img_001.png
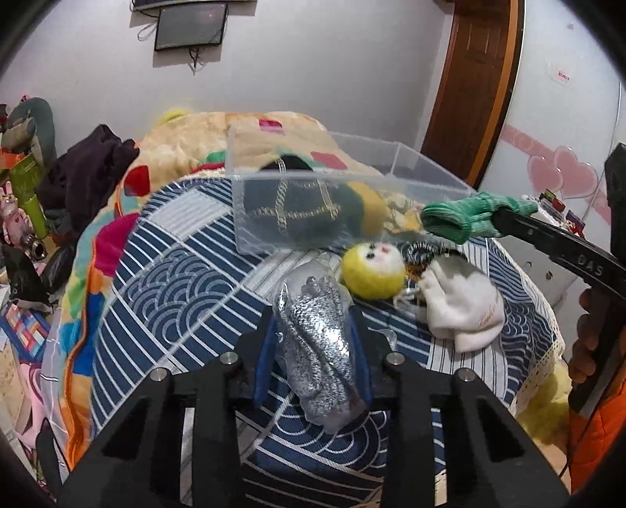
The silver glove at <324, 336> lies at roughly 102mm from the camera.
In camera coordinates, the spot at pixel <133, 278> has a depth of 151mm.
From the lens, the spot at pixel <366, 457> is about 87mm away.
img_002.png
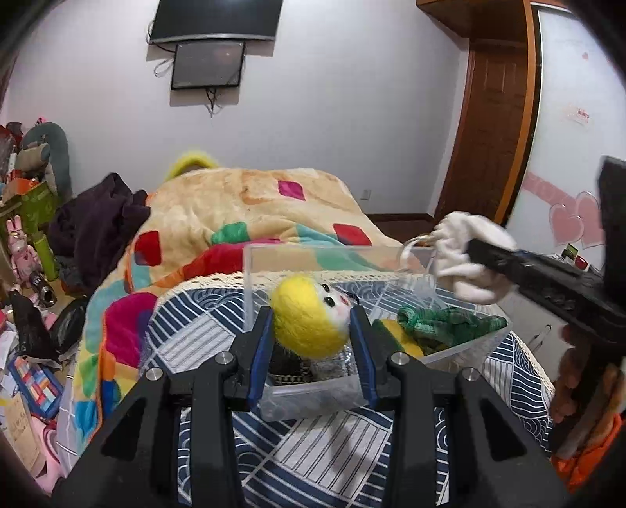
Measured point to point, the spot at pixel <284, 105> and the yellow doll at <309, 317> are 1486mm apart.
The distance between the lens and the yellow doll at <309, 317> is 111mm.
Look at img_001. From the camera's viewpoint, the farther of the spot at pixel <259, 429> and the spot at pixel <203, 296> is the spot at pixel <203, 296>.
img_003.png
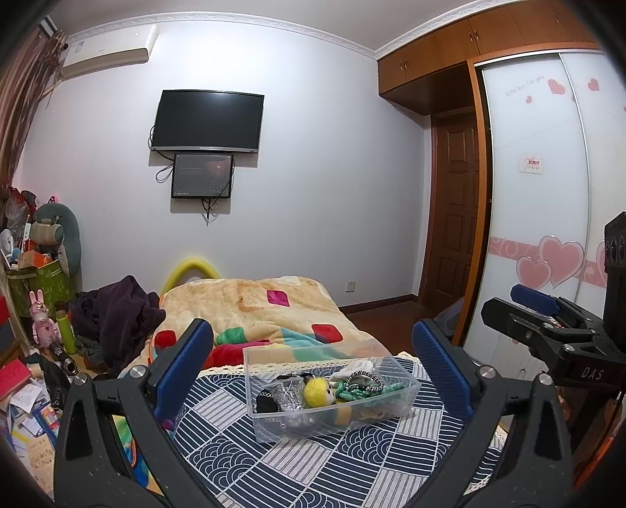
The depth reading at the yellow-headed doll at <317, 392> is 287mm.
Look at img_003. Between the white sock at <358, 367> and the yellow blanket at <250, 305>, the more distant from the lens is the yellow blanket.
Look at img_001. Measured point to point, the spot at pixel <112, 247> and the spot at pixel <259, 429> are 431mm apart.
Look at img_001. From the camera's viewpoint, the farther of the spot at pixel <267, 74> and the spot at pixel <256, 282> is the spot at pixel <267, 74>.
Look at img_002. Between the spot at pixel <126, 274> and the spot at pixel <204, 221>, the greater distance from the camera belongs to the spot at pixel <204, 221>.
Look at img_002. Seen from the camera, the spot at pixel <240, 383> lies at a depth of 69mm.
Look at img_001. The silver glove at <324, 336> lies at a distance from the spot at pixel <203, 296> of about 99mm.
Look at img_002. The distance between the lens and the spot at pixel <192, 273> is 419mm.
